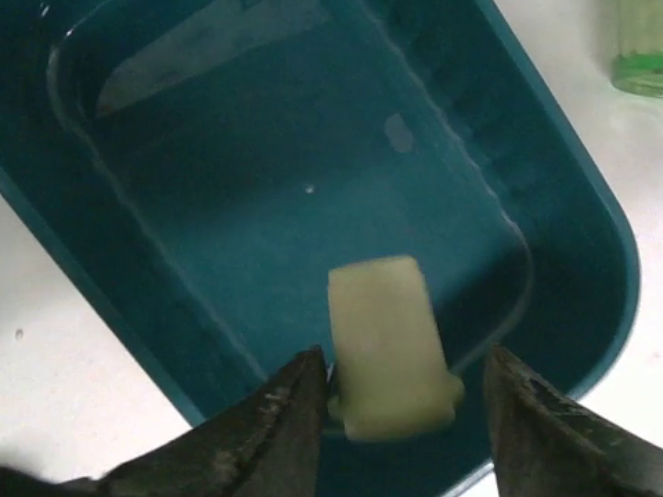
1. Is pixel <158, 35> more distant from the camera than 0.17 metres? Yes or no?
yes
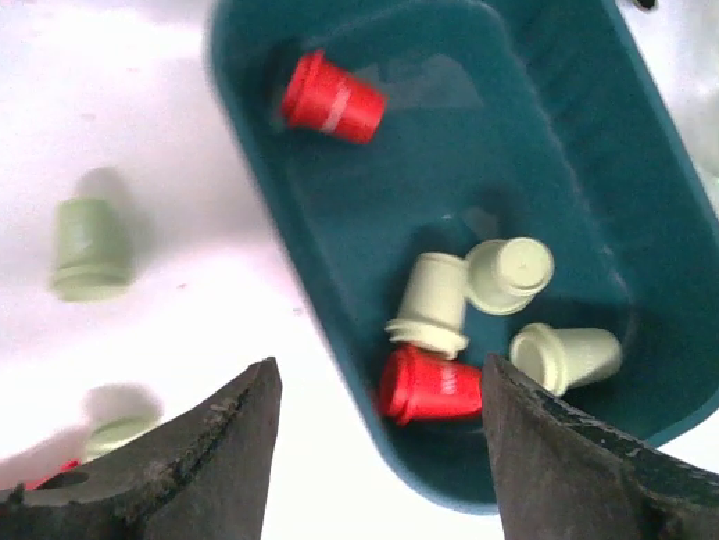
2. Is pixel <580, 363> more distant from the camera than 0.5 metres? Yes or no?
no
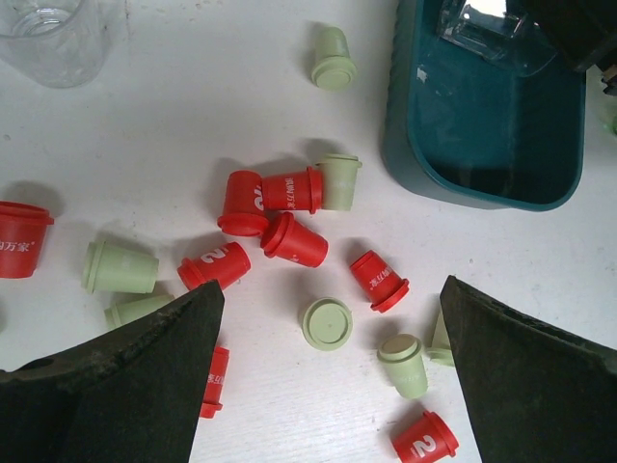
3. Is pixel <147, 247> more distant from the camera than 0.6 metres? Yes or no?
no
